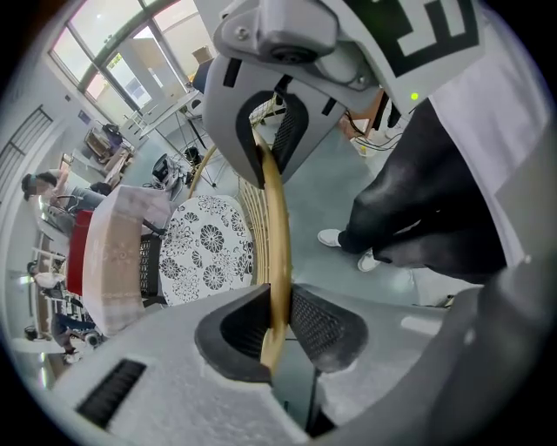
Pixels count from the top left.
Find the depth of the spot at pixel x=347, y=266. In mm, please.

730

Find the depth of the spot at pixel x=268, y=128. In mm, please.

1266

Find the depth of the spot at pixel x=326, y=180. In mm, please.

929

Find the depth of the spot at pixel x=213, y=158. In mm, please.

1244

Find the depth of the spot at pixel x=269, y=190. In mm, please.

119

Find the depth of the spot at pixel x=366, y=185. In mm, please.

868

